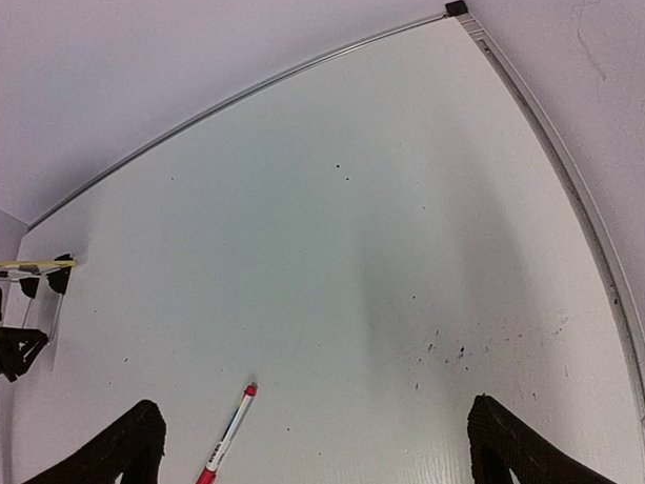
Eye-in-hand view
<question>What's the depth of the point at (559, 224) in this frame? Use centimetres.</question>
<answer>26.7 centimeters.</answer>
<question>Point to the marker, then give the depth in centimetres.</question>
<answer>(227, 439), 31.1 centimeters</answer>
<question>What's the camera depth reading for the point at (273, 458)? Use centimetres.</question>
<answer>28.8 centimeters.</answer>
